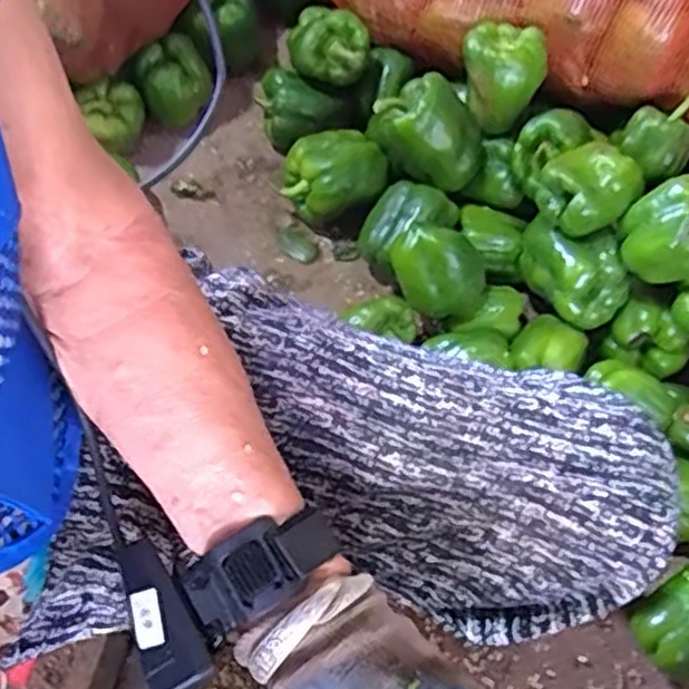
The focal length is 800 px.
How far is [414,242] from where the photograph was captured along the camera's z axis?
30.21 inches

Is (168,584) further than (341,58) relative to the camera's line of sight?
No

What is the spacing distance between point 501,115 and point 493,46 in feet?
0.214

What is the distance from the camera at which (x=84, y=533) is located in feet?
1.316

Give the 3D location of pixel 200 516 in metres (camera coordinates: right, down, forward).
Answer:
(-0.065, 0.077, 0.352)

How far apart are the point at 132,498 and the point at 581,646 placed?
1.692 ft

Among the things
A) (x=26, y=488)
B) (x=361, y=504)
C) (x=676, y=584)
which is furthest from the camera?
(x=676, y=584)

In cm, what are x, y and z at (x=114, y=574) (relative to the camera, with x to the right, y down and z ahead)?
(-12.5, 12.5, 42.5)

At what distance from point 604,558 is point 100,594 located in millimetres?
268

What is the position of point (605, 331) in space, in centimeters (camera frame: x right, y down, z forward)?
(25.9, -1.2, 81.7)

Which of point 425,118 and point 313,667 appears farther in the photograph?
point 425,118

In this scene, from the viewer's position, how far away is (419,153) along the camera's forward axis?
0.806 metres

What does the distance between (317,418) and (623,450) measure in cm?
15.5

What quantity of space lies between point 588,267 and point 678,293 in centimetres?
8.5

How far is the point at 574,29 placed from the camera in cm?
83.2

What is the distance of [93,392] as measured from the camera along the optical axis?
0.363 metres

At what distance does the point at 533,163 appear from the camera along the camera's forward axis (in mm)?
814

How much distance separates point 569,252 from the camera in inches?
30.53

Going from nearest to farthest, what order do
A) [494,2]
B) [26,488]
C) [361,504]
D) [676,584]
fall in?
1. [26,488]
2. [361,504]
3. [676,584]
4. [494,2]

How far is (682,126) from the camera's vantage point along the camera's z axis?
828 millimetres

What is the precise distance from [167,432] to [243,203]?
61.3 cm

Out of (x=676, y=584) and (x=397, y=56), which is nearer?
(x=676, y=584)

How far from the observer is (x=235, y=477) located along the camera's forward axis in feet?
1.145
